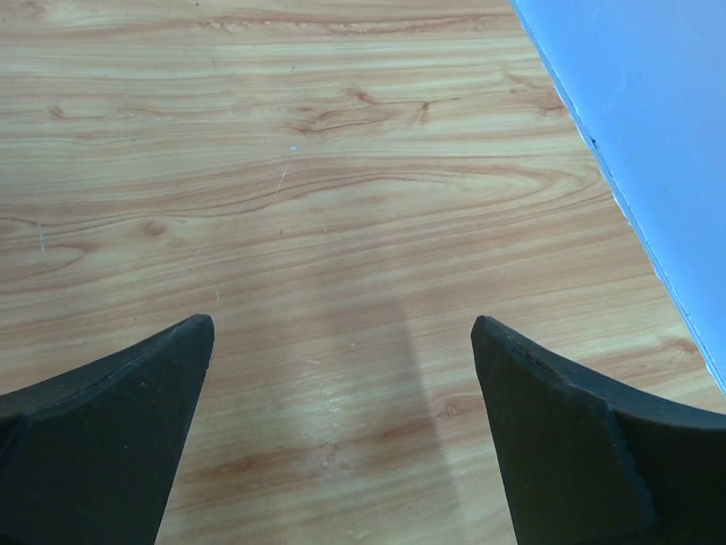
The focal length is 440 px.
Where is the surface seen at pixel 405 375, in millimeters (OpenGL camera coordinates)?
(21, -48, -200)

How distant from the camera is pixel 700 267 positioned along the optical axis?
11.37 inches

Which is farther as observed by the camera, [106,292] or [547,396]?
[106,292]

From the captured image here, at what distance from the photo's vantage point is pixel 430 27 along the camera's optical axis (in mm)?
301

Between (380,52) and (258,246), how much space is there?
0.158 meters

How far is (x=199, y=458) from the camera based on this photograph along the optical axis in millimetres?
171

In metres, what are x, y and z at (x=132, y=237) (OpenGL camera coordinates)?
(-0.104, 0.015, -0.201)

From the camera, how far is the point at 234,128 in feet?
0.775

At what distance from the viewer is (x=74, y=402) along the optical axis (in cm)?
7.8

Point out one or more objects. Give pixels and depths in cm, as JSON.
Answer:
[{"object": "side wall", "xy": [635, 102], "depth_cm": 31.1}]

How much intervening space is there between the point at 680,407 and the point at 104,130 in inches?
9.98

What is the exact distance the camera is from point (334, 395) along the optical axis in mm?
190

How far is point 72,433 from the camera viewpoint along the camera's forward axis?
7.7 centimetres

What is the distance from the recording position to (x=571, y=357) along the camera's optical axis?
0.220 metres

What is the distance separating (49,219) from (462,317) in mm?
197

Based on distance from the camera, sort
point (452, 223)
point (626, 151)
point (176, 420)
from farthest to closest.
1. point (626, 151)
2. point (452, 223)
3. point (176, 420)

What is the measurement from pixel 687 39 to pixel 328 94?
226mm

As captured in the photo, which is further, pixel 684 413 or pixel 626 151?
pixel 626 151
